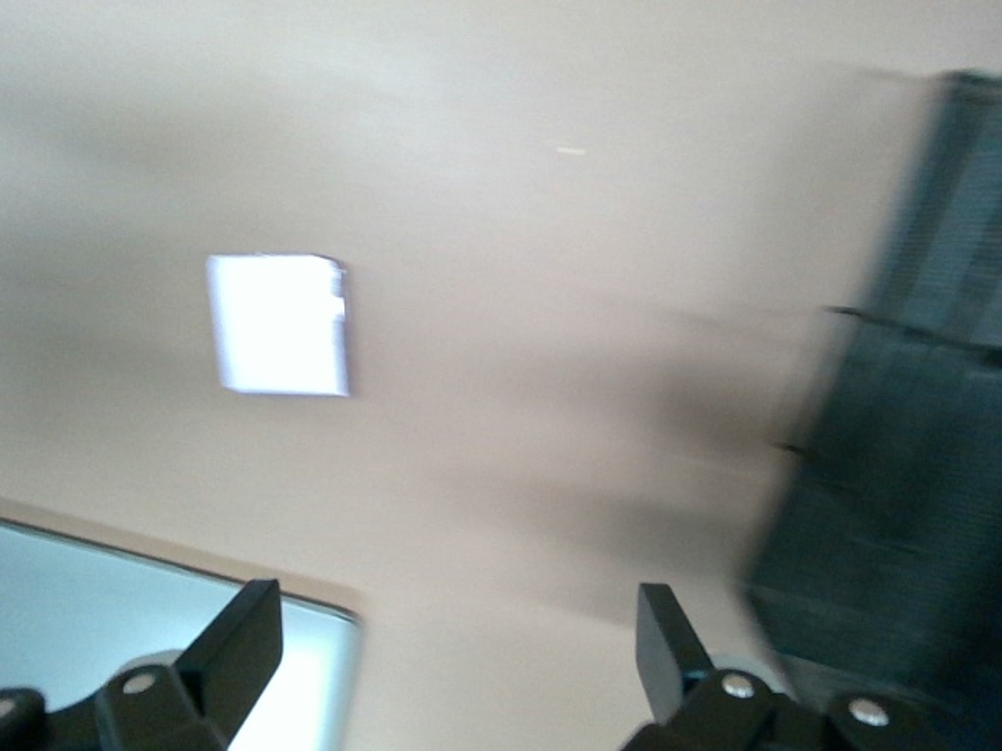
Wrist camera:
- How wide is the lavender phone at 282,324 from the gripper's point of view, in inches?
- 3.5 inches
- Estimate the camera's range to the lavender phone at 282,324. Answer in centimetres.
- 38.6 centimetres
